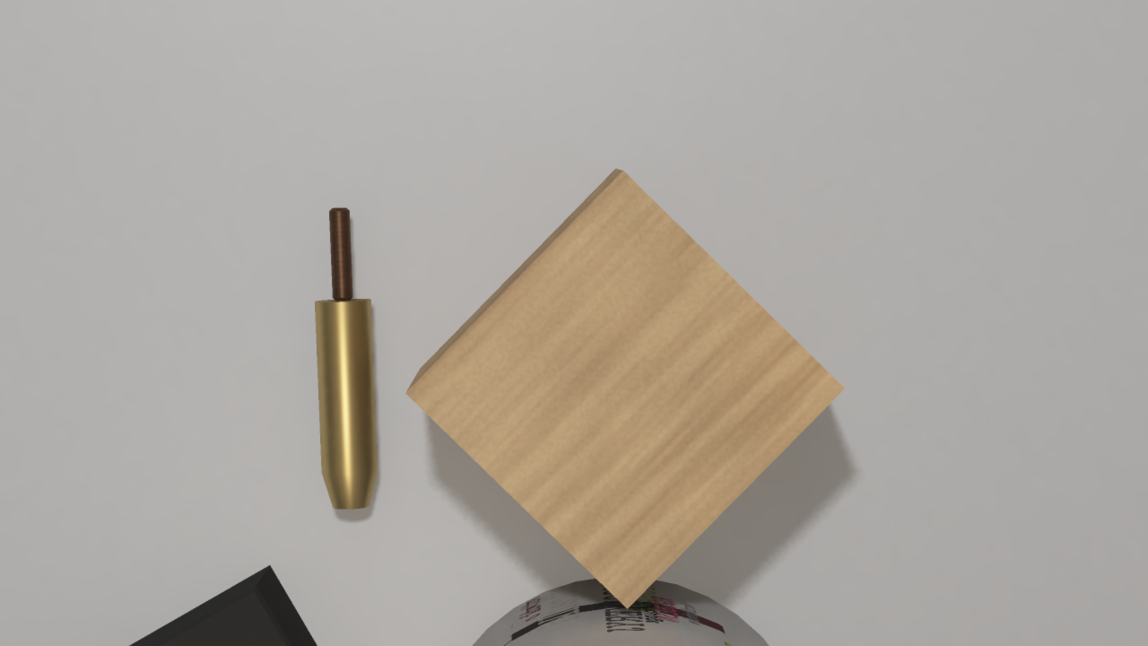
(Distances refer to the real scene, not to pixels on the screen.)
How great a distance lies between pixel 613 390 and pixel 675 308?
0.02 meters

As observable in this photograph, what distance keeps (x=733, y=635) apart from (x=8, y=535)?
0.480 ft

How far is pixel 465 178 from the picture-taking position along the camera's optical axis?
0.54 meters

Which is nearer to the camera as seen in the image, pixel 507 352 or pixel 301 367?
pixel 507 352

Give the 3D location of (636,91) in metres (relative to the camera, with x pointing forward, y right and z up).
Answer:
(0.535, 0.012, 0.045)

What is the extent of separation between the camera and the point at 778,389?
48.4cm

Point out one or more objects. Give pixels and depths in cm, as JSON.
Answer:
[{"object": "block", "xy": [622, 388], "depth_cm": 48.4}]

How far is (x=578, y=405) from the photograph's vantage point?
48.4cm

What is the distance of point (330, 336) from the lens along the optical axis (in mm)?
527

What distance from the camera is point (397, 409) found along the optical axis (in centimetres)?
53.9

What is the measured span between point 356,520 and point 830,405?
0.10 meters

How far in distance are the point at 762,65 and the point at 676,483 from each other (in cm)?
9.5

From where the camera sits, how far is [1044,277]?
1.766 ft

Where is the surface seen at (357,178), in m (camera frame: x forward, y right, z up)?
(0.536, -0.042, 0.028)

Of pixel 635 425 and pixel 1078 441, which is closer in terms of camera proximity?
pixel 635 425

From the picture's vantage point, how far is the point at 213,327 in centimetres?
53.7

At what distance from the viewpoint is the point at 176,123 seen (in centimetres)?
53.5
